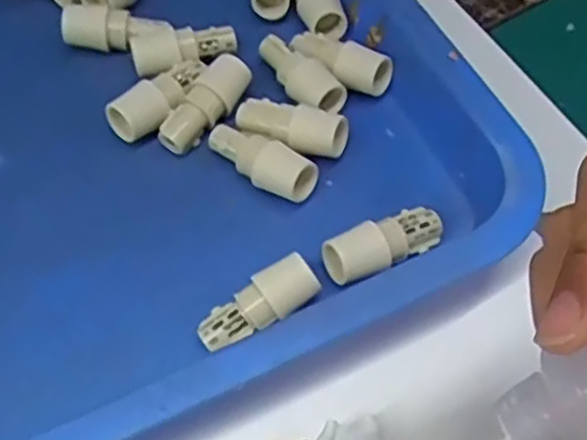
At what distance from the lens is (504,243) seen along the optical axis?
300 millimetres

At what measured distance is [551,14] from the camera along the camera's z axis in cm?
42.0

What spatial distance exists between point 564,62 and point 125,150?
0.25 metres

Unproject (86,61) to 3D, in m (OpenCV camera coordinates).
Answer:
(-0.108, -0.083, 0.404)

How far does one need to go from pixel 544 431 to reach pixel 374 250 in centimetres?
15.1

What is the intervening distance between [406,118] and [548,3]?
12.2 centimetres

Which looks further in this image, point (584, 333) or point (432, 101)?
point (432, 101)

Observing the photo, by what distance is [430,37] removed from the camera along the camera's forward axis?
1.191 ft

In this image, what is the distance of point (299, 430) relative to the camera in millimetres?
320

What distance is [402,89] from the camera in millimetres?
377

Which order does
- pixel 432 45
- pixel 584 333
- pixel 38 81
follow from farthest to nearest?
pixel 38 81 > pixel 432 45 > pixel 584 333

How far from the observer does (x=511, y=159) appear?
0.32 m

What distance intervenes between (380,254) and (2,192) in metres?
0.18

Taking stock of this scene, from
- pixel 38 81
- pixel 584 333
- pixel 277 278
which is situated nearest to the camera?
pixel 584 333

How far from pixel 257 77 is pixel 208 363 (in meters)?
0.17

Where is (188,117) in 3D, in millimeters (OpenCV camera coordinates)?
(-50, -48, 362)

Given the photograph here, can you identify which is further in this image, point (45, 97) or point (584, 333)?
point (45, 97)

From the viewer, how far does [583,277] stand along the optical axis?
0.17m

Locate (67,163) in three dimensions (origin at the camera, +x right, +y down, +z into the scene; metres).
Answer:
(-0.108, -0.027, 0.371)

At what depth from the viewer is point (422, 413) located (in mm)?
316

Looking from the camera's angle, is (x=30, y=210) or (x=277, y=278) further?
(x=30, y=210)

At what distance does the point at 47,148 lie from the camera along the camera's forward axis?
37.7 centimetres
